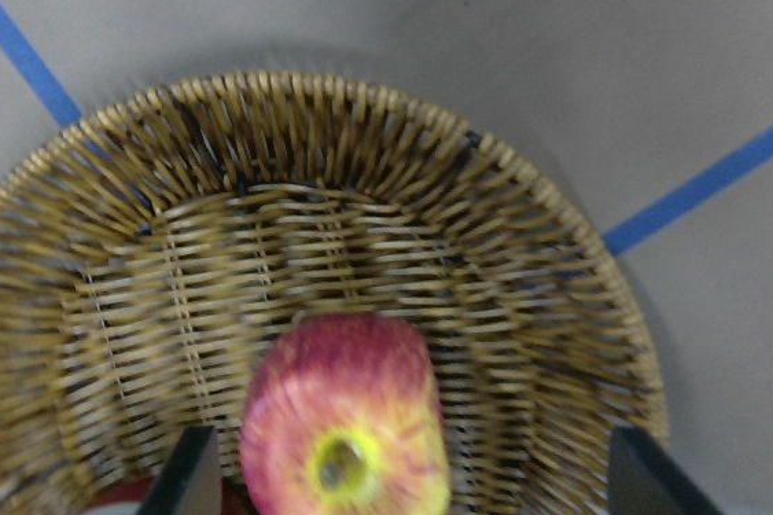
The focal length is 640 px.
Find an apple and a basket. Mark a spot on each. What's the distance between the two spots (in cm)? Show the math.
Apple: pixel (341, 434), depth ≈ 17.3 cm
Basket: pixel (113, 297), depth ≈ 23.0 cm
Difference across the image ≈ 8.9 cm
Depth difference = 23.0 - 17.3 = 5.7 cm
Straight-line distance = sqrt(difference across the image^2 + depth difference^2) = sqrt(8.9^2 + 5.7^2) = 10.6 cm
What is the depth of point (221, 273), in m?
0.231
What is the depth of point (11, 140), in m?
0.229
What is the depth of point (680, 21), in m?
0.216
